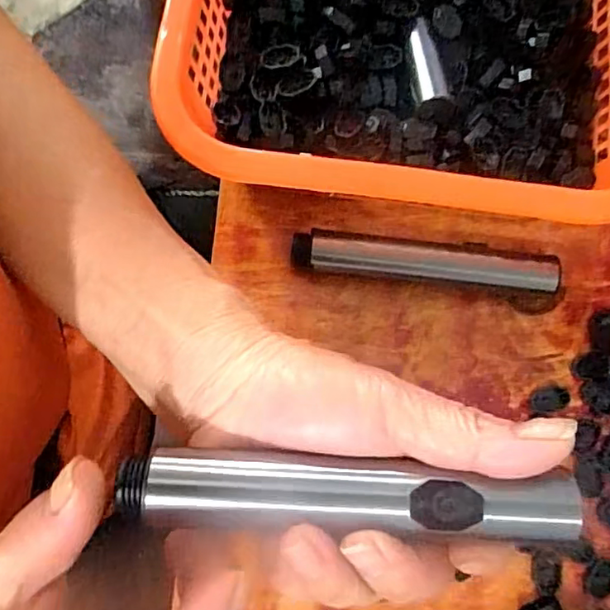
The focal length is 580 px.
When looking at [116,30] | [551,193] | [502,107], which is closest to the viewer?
[551,193]

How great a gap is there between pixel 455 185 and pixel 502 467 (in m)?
0.135

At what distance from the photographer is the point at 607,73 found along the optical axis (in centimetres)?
31.4

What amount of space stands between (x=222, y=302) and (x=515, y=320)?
200mm

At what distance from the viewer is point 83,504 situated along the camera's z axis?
179 millimetres

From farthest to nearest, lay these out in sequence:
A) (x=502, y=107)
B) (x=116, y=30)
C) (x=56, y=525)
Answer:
(x=116, y=30), (x=502, y=107), (x=56, y=525)

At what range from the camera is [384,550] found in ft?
0.595

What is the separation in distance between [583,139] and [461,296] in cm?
10.6

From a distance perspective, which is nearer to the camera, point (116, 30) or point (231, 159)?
point (231, 159)

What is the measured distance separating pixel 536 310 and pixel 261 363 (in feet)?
0.679

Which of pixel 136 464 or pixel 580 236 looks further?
pixel 580 236

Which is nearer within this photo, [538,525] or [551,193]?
[538,525]

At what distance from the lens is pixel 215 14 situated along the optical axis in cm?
31.1

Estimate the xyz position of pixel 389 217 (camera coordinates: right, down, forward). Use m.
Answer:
(0.052, -0.053, 0.356)

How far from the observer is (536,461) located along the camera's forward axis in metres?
0.180

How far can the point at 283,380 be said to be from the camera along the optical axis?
20.2cm

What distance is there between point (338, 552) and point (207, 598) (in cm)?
4.3

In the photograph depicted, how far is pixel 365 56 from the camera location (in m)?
0.341

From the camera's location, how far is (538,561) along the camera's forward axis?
0.312 meters

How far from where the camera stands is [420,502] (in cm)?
18.7

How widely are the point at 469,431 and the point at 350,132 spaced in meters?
0.196

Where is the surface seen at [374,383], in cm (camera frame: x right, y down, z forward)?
(2.3, 2.6, 19.5)

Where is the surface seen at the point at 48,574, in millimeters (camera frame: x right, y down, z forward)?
(-83, 88, 188)
